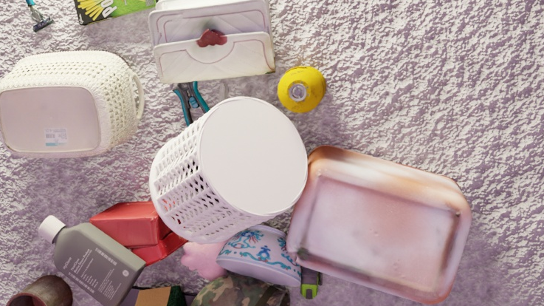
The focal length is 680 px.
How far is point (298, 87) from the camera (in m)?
1.036
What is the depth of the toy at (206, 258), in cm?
118.2
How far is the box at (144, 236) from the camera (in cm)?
116.2
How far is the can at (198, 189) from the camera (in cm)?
117.7
